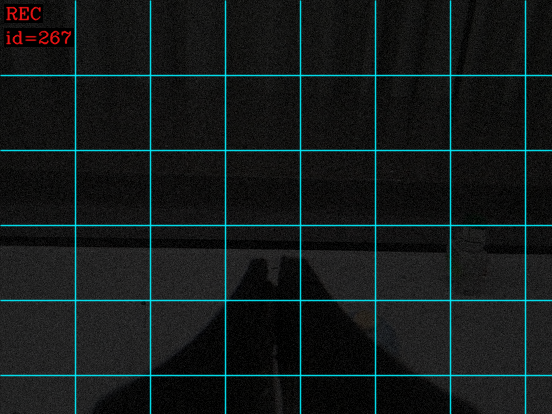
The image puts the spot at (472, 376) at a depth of 0.37 meters.
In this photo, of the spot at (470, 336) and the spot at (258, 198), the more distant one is the spot at (258, 198).
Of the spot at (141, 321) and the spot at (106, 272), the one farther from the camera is the spot at (106, 272).
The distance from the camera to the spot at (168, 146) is 0.60 meters.
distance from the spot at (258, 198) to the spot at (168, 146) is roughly 0.17 meters
